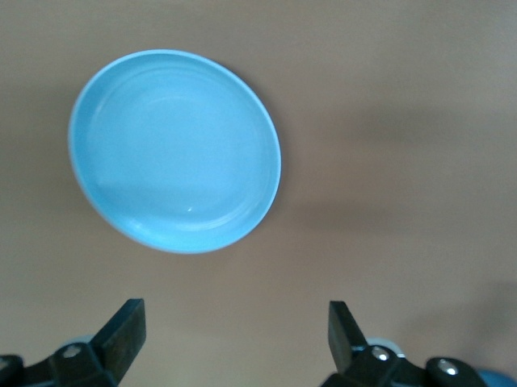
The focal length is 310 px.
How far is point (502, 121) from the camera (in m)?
0.287
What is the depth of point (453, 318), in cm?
38.8
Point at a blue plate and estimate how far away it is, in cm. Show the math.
Pixel: (174, 149)
Endpoints: (76, 101), (272, 199)
Apparent size = sqrt((272 - 76)^2 + (199 - 101)^2) = 219 px
Physical size: about 20.2 cm
Depth = focal length * physical size / apparent size = 310 * 20.2 / 219 = 28.6 cm
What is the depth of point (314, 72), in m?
0.278
